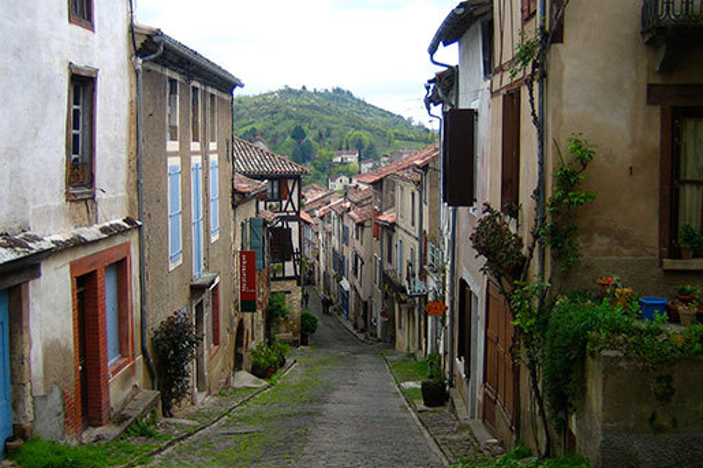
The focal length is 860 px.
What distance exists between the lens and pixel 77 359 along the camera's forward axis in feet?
36.0

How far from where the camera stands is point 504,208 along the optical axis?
1171cm

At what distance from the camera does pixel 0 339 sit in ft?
29.8

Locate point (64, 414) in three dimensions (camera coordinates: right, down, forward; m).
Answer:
(-3.49, 2.20, 10.35)

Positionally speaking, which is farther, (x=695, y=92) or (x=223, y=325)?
(x=223, y=325)

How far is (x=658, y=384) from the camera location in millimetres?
8034

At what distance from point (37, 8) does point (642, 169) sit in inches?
277

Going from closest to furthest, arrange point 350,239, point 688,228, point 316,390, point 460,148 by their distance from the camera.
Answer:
point 688,228, point 460,148, point 316,390, point 350,239

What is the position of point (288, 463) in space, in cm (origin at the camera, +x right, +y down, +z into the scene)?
(-80, 293, 1089)

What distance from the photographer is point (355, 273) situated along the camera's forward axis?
52.5 metres

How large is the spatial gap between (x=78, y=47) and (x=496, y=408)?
308 inches

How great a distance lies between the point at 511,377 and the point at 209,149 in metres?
10.6

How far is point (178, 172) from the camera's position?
16.2m

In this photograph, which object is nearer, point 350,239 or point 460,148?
point 460,148

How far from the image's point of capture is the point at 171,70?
15.8 metres

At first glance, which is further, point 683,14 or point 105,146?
point 105,146

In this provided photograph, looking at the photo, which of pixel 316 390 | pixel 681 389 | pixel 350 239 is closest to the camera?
pixel 681 389

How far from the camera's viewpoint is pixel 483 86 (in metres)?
14.2

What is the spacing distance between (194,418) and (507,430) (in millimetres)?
6410

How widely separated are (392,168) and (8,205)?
1230 inches

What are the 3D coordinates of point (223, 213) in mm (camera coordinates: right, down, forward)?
(-3355, -535, 22370)

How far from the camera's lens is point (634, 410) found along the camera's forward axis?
8.05 metres

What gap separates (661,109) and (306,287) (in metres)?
66.4
